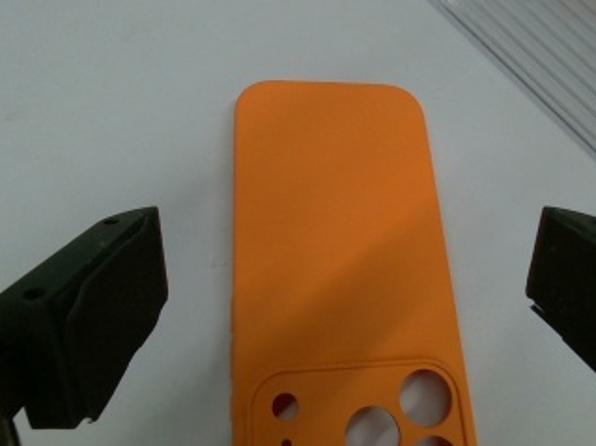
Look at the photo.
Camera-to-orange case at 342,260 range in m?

Maybe 0.14m.

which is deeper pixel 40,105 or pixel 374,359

That's pixel 40,105.

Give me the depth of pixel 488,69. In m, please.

Its depth is about 0.19m.

